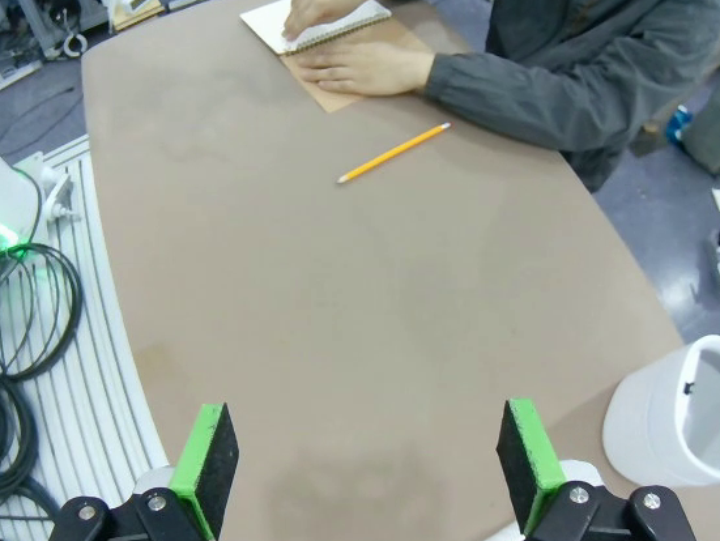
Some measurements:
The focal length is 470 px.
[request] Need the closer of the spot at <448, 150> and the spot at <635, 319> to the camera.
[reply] The spot at <635, 319>
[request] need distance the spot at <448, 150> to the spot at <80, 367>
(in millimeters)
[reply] ~599mm
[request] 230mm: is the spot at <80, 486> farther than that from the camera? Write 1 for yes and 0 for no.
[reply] 1
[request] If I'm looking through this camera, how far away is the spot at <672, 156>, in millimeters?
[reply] ~1799mm
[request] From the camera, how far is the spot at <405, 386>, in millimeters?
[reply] ~469mm
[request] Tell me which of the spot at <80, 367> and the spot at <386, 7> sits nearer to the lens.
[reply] The spot at <80, 367>
